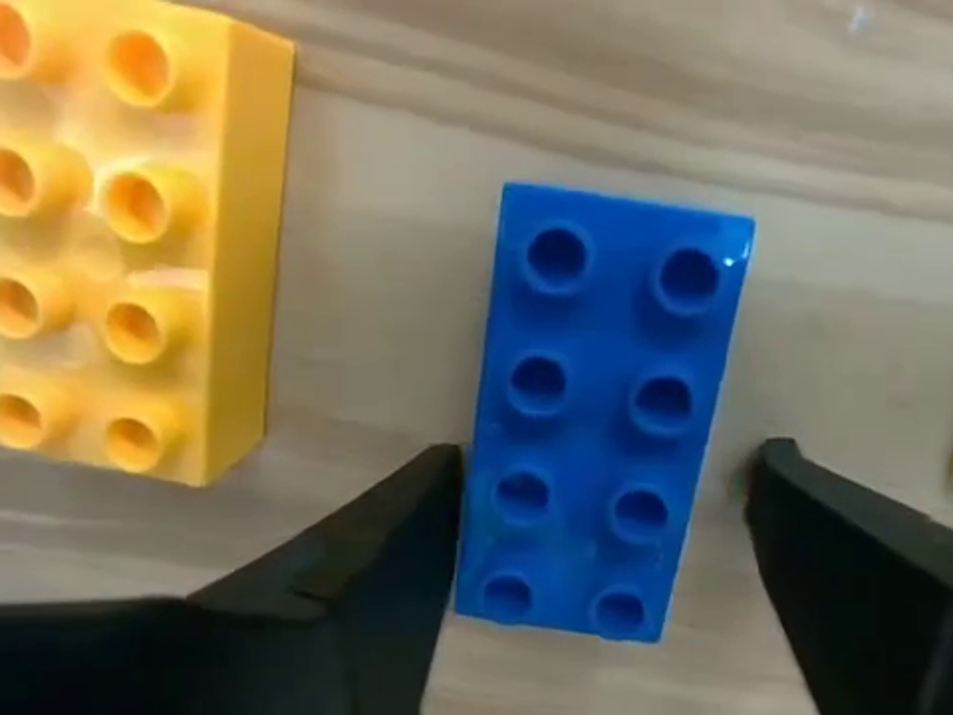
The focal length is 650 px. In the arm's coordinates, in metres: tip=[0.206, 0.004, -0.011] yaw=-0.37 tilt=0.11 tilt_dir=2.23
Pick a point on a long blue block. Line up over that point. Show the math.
Long blue block: pixel (600, 410)
Going straight down, the gripper lands at: (611, 470)
Gap right in the image ≈ -0.001 m
Gap up in the image ≈ 0.018 m
Image right, in the arm's axes = (cos(yaw), sin(yaw)) = (cos(-0.37), sin(-0.37)) = (0.932, -0.362)
Image up, in the arm's axes = (-sin(yaw), cos(yaw)) = (0.362, 0.932)
Move = gap right * image right + gap up * image up = -0.001 * (0.932, -0.362) + 0.018 * (0.362, 0.932) = (0.006, 0.017) m
Target = tip + move = (0.206, 0.004) + (0.006, 0.017) = (0.212, 0.021) m
Length of the move = sqrt(0.006^2 + 0.017^2) = 0.018 m
Lined up to begin with (within 0.02 m)? 0.018 < 0.02, so yes
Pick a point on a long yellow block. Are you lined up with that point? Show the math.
Long yellow block: pixel (118, 239)
Going straight down, the gripper lands at: (611, 470)
Gap right in the image ≈ -0.065 m
Gap up in the image ≈ 0.040 m
Image right, in the arm's axes = (cos(yaw), sin(yaw)) = (cos(-0.37), sin(-0.37)) = (0.932, -0.362)
Image up, in the arm's axes = (-sin(yaw), cos(yaw)) = (0.362, 0.932)
Move = gap right * image right + gap up * image up = -0.065 * (0.932, -0.362) + 0.040 * (0.362, 0.932) = (-0.046, 0.061) m
Target = tip + move = (0.206, 0.004) + (-0.046, 0.061) = (0.160, 0.065) m
Length of the move = sqrt((-0.046)^2 + 0.061^2) = 0.076 m
Lined up (within 0.02 m)? 0.076 >= 0.02, so no
